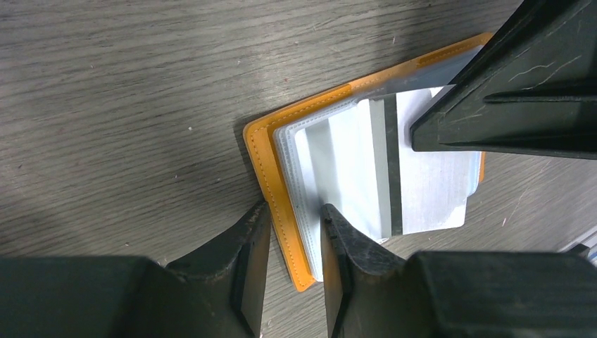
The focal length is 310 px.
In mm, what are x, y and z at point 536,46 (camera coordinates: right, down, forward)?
(88, -46, 111)

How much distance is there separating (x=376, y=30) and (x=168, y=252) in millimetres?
141

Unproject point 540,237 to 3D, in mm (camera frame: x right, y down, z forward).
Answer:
(261, 72, 324)

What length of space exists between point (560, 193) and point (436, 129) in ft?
0.88

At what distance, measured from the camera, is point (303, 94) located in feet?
0.46

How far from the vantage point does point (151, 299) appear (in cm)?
3.6

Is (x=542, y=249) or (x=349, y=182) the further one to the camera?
(x=542, y=249)

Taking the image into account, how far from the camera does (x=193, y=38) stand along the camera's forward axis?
111 mm

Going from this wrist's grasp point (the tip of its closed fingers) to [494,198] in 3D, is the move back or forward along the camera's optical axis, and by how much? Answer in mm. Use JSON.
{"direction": "forward", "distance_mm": 102}

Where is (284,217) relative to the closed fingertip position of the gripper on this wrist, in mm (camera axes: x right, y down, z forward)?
(-4, 5, 2)

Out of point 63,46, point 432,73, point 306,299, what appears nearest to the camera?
point 63,46

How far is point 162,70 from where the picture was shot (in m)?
0.11

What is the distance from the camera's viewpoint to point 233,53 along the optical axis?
0.390 ft

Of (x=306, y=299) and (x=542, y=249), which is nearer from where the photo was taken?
(x=306, y=299)

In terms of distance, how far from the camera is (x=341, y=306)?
0.227 feet

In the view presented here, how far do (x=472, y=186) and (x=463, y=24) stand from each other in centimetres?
9.0

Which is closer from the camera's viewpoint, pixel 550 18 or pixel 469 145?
pixel 550 18

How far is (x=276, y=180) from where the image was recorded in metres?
0.14

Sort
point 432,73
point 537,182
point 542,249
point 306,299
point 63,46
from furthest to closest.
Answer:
1. point 542,249
2. point 537,182
3. point 306,299
4. point 432,73
5. point 63,46

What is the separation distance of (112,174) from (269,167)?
0.207 ft

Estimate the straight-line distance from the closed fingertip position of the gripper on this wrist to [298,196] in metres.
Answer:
0.008

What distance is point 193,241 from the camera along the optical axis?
140 millimetres

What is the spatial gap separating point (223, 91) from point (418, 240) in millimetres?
176

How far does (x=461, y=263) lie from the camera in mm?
33

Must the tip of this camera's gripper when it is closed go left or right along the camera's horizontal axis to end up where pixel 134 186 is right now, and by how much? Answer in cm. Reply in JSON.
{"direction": "left", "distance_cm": 6.3}

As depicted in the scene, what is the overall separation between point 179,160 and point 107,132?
1.07 inches

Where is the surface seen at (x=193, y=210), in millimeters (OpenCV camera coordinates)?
(-47, 17, 135)
